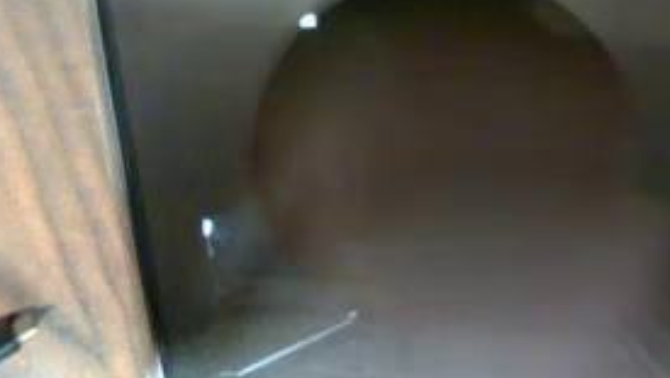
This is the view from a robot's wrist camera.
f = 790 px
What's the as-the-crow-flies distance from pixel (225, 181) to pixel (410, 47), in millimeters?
67 millimeters
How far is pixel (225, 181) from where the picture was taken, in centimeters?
23.7 centimeters
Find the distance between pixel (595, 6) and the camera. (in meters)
0.223 meters
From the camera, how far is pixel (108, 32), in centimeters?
19.6 centimeters
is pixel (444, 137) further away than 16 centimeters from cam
Yes
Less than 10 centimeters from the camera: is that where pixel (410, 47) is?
No
